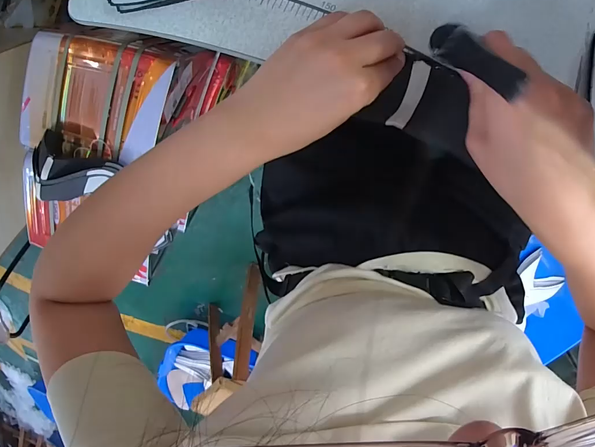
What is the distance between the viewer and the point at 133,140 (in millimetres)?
557

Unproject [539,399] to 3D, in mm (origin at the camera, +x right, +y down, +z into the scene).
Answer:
(156, 117, 173)

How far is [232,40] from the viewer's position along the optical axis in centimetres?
26.2

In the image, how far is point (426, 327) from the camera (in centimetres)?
21.8

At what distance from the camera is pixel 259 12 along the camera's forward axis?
248mm

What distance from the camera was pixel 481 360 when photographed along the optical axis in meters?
0.192

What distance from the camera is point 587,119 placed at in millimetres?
153

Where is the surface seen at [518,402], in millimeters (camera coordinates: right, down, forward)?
(138, 117, 175)

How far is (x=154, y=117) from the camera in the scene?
21.09 inches

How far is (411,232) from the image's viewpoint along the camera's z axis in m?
0.333

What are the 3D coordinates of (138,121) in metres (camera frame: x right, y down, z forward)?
(-0.279, -0.173, 0.541)

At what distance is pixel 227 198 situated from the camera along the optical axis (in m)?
1.159
